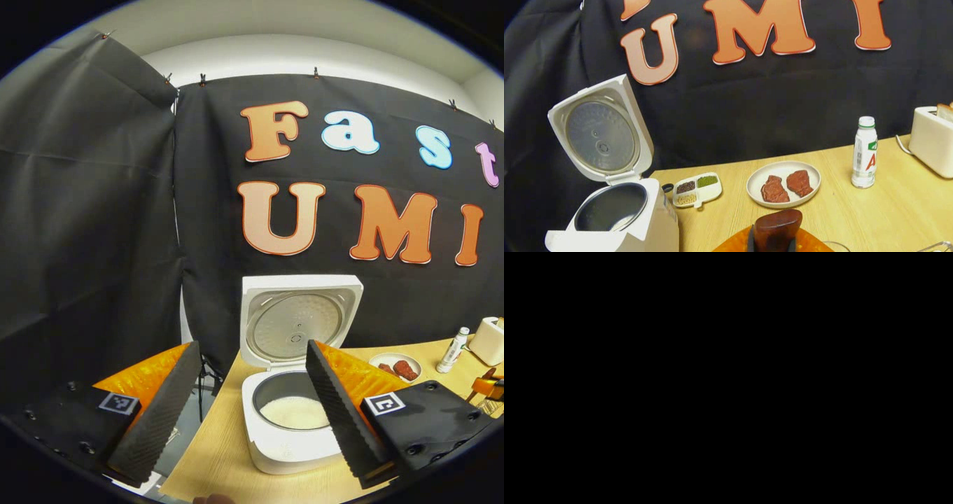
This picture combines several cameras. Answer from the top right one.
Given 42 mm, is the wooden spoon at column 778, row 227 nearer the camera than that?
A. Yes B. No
B
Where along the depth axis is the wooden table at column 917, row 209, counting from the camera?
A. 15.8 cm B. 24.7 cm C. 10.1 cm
B
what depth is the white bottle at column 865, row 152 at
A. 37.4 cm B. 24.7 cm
A
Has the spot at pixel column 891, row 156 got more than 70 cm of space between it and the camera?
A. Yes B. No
B
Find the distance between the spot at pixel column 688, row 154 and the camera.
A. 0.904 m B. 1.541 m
A
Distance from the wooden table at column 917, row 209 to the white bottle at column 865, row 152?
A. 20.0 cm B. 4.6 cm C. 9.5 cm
A
